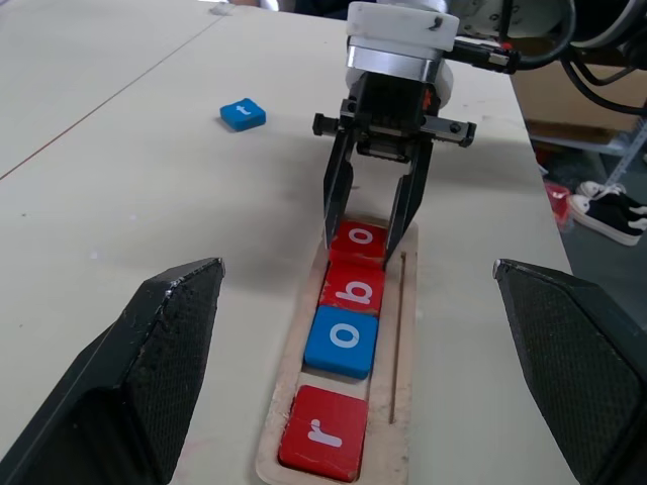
Query: How far are the wooden tray at <399, 405> and the surface at <416, 77> from each other?
Result: 5.9 in
Query: Need depth of the wooden tray at <399, 405> from the camera.
Result: 6.9 in
Query: From the camera's point of view, which is nearer: the surface at <433, 117> or the surface at <605, 315>?
Result: the surface at <605, 315>
Query: Estimate how far from the lens the surface at <237, 181> is.
Result: 11.4 in
Query: From where the camera is, is the surface at <384, 257> the more distant one compared to the surface at <325, 424>?
Result: yes
Query: Depth to the surface at <416, 77>, please.
Result: 7.3 in
Query: Estimate the distance from the camera to the surface at <348, 389>.
Result: 7.1 in
